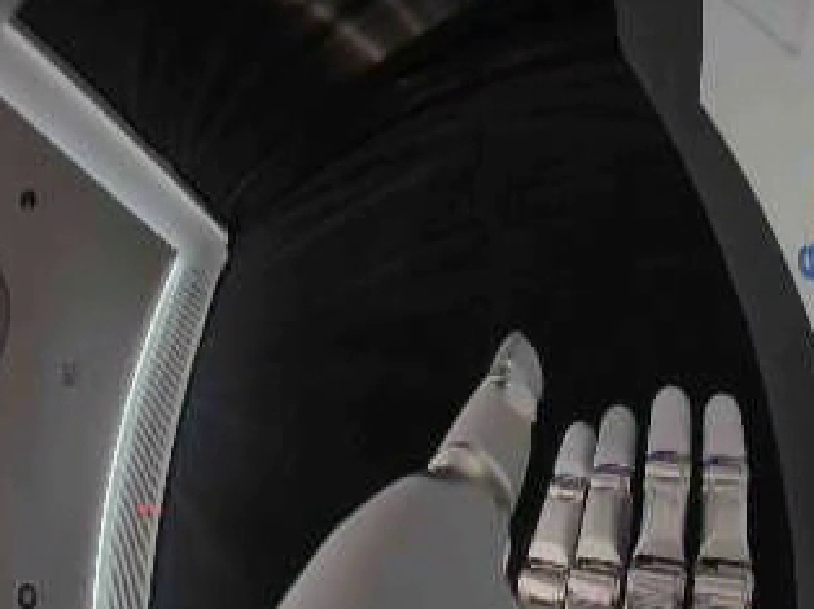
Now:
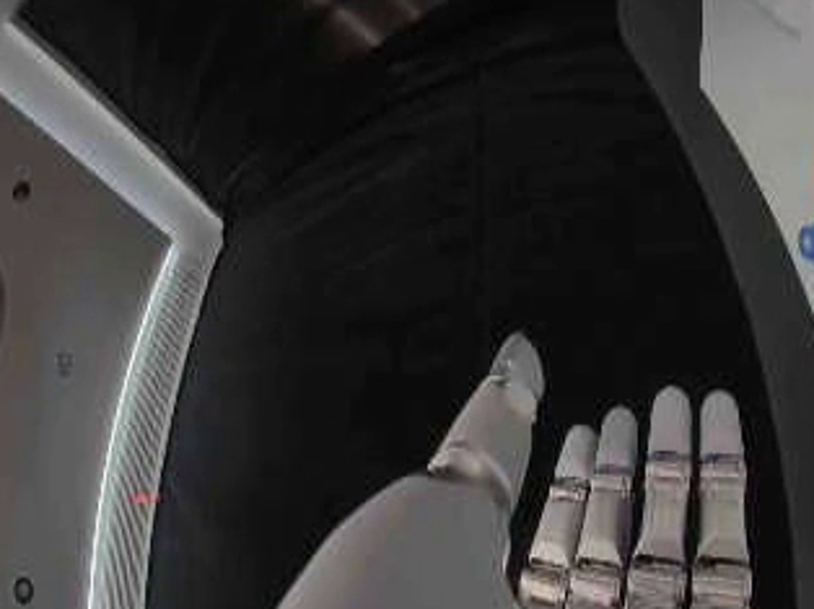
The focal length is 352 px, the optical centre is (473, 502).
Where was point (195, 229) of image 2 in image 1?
[200, 241]
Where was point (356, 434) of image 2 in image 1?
[360, 446]
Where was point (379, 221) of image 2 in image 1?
[383, 234]
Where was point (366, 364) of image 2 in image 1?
[370, 376]
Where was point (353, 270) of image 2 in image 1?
[357, 283]
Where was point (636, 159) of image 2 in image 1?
[637, 171]
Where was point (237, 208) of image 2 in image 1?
[241, 221]
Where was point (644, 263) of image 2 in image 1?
[645, 275]
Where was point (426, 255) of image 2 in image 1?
[429, 268]
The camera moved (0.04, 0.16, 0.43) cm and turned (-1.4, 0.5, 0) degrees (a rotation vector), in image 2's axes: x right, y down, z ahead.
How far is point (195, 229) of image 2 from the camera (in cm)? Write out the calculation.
Match in image 1: (200, 241)
Lens distortion: too large to triangulate
Depth ≈ 117.8 cm
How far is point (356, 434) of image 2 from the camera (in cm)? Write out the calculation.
Match in image 1: (360, 446)
Lens distortion: too large to triangulate
Depth ≈ 74.0 cm
